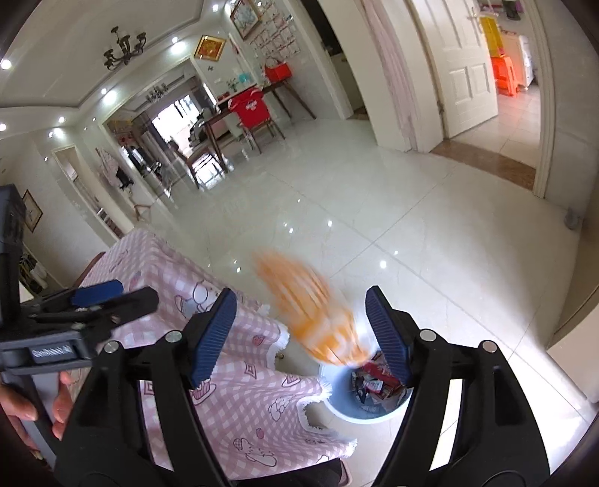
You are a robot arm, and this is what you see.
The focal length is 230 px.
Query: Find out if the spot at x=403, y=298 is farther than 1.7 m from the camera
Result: No.
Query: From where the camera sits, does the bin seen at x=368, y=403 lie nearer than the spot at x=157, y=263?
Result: No.
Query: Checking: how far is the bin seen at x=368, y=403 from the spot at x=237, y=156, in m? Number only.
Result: 3.2
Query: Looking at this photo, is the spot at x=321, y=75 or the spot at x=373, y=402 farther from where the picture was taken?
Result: spot at x=321, y=75
